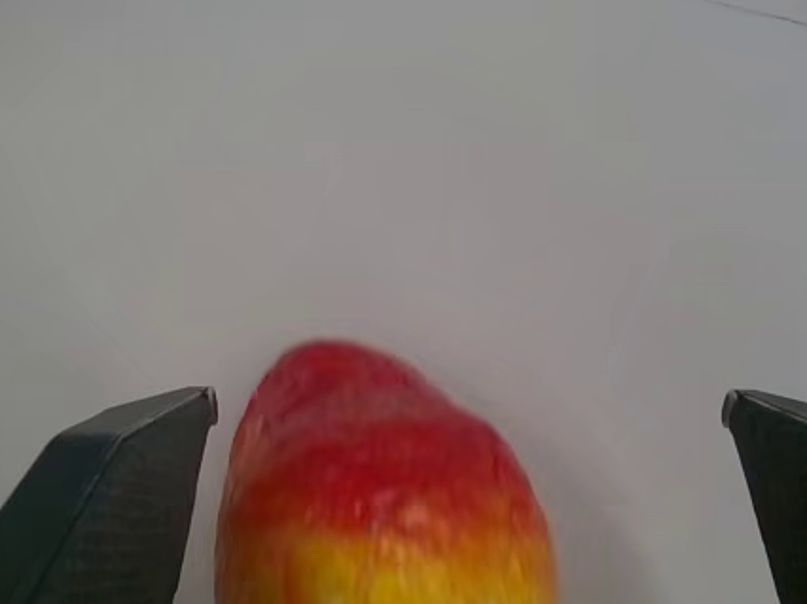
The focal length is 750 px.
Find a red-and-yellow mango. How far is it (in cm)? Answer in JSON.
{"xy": [379, 555], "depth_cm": 9.1}
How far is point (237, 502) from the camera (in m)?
0.101
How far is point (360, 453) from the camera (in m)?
0.102
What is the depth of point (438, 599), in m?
0.091
